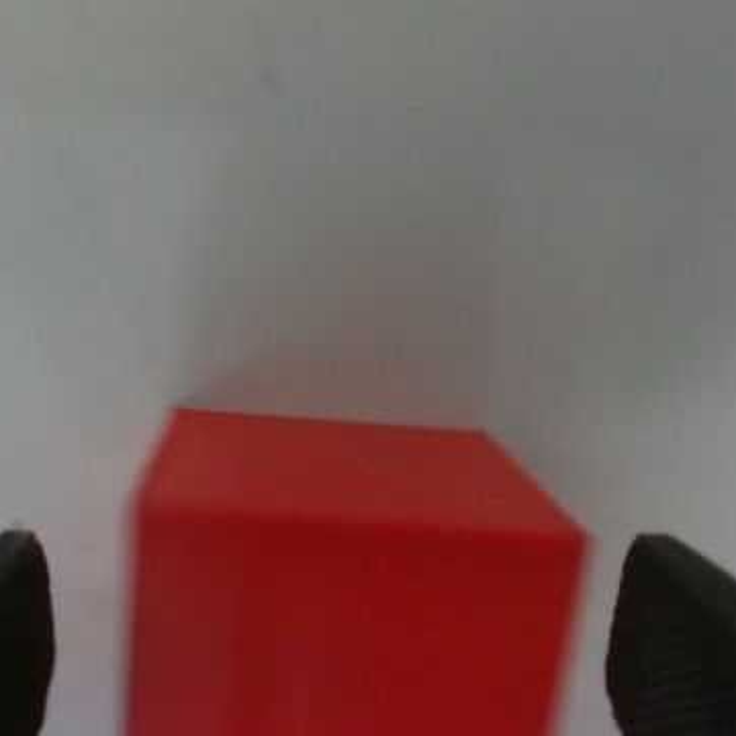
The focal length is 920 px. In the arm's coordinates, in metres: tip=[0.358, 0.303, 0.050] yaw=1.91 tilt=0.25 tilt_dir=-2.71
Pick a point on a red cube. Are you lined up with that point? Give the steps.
Red cube: at (352, 573)
Where the gripper would land: (328, 613)
Error right in the image ≈ 0.003 m
Error up in the image ≈ 0.005 m
Image right, in the arm's axes = (cos(yaw), sin(yaw)) = (cos(1.91), sin(1.91)) = (-0.333, 0.943)
Image up, in the arm's axes = (-sin(yaw), cos(yaw)) = (-0.943, -0.333)
Move = error right × image right + error up × image up = 0.003 × (-0.333, 0.943) + 0.005 × (-0.943, -0.333) = (-0.006, 0.001) m
New position = tip + move = (0.358, 0.303) + (-0.006, 0.001) = (0.352, 0.304) m
Distance to move = √((-0.006)² + 0.001²) = 0.006 m
Lined up (within 0.02 m)? 0.006 < 0.02, so yes
